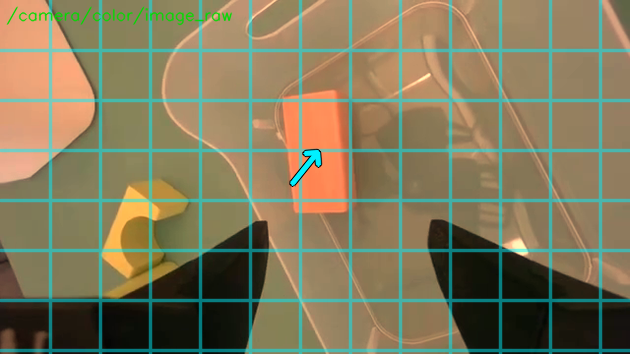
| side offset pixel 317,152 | Left: 1 cm |
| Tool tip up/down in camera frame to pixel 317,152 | Up |
